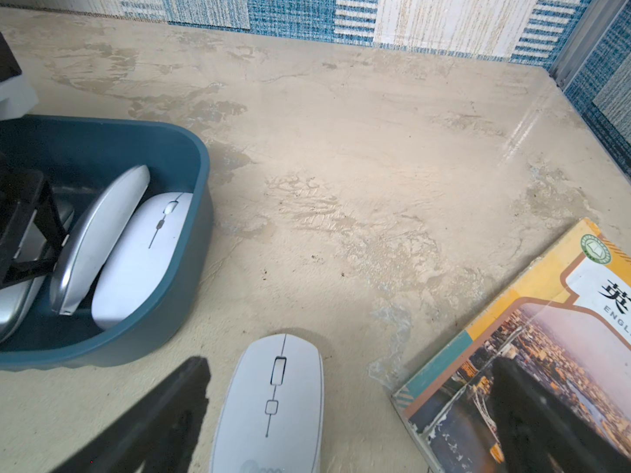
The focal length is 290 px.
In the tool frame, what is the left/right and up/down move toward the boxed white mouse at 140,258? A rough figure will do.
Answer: Move the gripper 149 mm left and 33 mm down.
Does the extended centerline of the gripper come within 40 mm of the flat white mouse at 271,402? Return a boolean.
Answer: false
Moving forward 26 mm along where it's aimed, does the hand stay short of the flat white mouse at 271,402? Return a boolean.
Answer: true
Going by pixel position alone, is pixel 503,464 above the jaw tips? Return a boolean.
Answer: False.
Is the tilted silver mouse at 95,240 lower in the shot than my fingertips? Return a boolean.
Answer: False.
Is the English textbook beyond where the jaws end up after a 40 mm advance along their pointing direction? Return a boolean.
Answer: true
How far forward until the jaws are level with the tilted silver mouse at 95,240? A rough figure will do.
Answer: 104 mm ahead.
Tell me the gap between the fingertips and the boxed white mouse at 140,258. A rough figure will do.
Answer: Estimated at 186 mm.
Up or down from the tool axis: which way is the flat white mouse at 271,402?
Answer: To aim directly at the flat white mouse at 271,402, the end effector must shift, in its own frame, down.
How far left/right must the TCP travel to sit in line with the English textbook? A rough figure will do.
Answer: That's 198 mm right.
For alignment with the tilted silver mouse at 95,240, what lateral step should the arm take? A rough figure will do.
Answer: That's 173 mm left.
